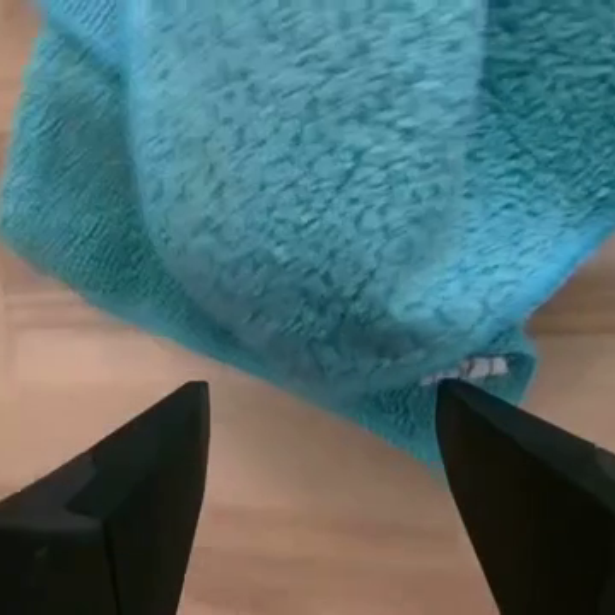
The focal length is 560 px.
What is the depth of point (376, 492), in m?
0.154
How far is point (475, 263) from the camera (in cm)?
10.5
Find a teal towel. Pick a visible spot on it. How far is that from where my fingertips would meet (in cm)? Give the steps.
Where the fingertips would meet: at (330, 404), depth ~ 10.9 cm
Teal towel: at (369, 190), depth ~ 10.1 cm
Forward = object depth - fingertip depth = 10.1 - 10.9 = -0.8 cm
Right of the fingertips ~ 0.6 cm
Down from the fingertips ~ -4.0 cm
Distance = sqrt(forward**2 + right**2 + down**2) = sqrt((-0.8)**2 + 0.6**2 + (-4.0)**2) = 4.1 cm
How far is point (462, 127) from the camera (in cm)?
9.9
